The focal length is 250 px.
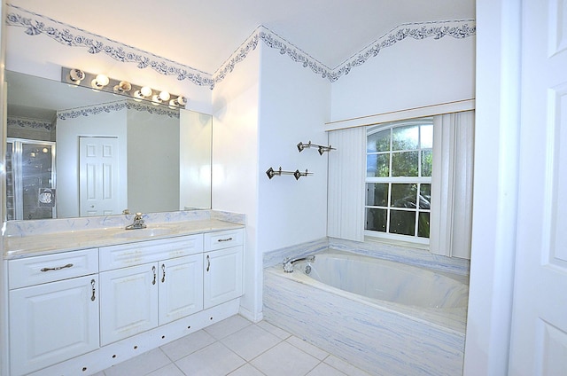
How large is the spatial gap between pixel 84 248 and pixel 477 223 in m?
2.13

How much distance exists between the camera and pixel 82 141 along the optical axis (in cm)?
199

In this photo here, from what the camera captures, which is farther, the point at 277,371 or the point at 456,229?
the point at 456,229

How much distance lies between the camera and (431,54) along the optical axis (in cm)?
232

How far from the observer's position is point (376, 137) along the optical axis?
9.91ft

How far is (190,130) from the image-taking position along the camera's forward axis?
2678mm

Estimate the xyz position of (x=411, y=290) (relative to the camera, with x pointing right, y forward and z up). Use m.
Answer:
(1.13, 2.25, -0.90)

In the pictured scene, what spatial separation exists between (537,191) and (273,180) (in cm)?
178

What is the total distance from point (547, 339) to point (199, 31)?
9.23 feet

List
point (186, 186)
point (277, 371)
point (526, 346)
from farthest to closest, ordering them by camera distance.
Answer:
point (186, 186) > point (277, 371) > point (526, 346)

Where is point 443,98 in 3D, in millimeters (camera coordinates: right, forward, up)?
(1404, 2238, 782)

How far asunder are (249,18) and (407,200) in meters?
2.34

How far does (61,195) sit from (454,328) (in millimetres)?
2707

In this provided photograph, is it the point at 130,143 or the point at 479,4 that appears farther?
the point at 130,143

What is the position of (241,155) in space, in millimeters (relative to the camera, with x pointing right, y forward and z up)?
(-400, 2422, 307)

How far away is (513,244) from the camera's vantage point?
110cm

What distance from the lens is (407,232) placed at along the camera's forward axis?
9.09 feet

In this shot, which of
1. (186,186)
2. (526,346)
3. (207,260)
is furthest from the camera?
(186,186)

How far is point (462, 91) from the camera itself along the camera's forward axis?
7.03ft

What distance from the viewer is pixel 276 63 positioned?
7.73 ft

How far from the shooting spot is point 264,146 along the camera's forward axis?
2.29 metres

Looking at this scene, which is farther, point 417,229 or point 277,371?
point 417,229

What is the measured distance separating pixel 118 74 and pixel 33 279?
5.41 ft
